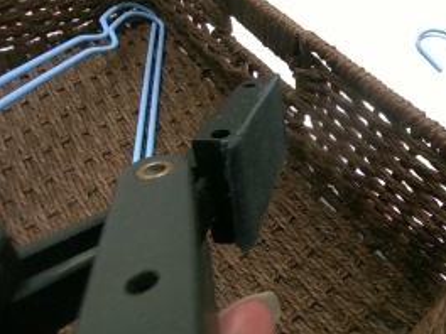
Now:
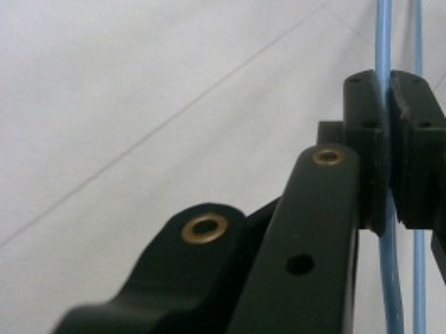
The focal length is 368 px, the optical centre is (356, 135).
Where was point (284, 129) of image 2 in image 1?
out of view
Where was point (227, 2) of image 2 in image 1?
out of view
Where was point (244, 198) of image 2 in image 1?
out of view
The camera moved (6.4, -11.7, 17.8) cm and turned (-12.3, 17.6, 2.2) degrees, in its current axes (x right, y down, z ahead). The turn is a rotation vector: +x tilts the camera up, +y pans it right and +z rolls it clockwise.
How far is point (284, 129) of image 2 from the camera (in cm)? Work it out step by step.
Match in image 1: out of view, so can't triangulate
Depth ≈ 18.9 cm
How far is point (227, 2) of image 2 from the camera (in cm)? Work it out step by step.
Match in image 1: out of view, so can't triangulate
Depth ≈ 21.5 cm
